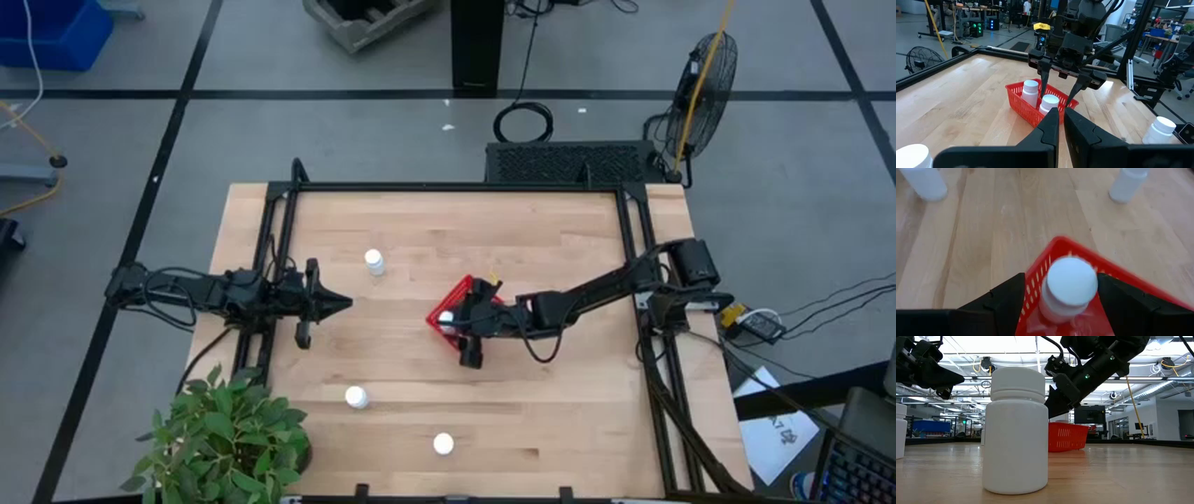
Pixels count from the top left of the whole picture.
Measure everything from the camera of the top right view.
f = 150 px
What lateral offset do the fingertips have to make up to be aligned with the basket located at (1022, 105)?
Left: 0.064 m
Distance the end effector must still advance to draw level with the basket located at (1022, 105)?
Approx. 0.208 m
